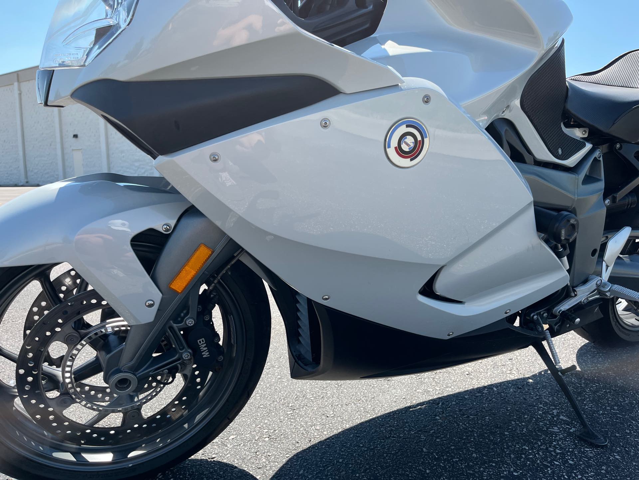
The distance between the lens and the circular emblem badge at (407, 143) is 1.24m.
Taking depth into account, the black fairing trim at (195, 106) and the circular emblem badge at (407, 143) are 0.35m apart.
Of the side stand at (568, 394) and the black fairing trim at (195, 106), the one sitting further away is the side stand.
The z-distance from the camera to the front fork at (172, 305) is 1.29m.
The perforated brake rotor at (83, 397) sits 1.32m from the camera.
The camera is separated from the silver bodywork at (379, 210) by 1.25m.
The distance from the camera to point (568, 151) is 1.55m.
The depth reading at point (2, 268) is 1.26m.
